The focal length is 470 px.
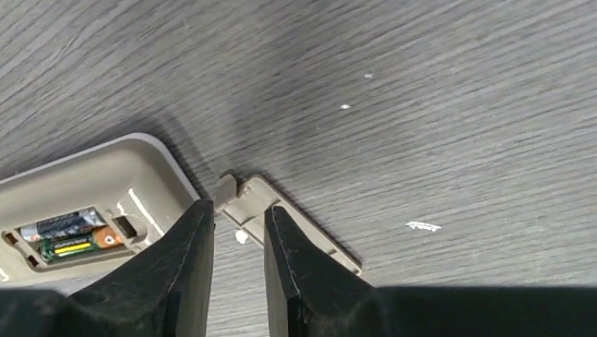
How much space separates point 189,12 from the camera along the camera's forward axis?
0.129 metres

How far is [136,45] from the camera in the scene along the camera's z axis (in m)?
0.138

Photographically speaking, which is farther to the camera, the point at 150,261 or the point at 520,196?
the point at 520,196

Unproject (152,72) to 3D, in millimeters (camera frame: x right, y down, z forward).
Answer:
(-46, -30, 143)

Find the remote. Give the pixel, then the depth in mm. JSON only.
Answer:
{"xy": [55, 194], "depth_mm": 157}

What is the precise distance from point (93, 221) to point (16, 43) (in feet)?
0.213

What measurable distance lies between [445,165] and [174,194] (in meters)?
0.086

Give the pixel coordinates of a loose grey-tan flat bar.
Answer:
(306, 227)

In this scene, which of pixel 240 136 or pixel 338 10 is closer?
pixel 338 10

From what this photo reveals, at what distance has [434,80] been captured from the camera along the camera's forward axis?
0.428ft

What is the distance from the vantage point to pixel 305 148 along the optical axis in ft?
0.494

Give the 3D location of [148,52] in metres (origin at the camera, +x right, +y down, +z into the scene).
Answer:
(-0.046, -0.035, 0.139)

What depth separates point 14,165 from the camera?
17.9cm

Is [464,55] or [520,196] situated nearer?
[464,55]

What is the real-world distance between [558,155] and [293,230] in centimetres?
7.8

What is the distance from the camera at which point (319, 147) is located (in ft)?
0.490

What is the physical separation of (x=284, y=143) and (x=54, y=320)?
118 mm

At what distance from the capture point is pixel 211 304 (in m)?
0.211

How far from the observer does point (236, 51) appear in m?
0.134
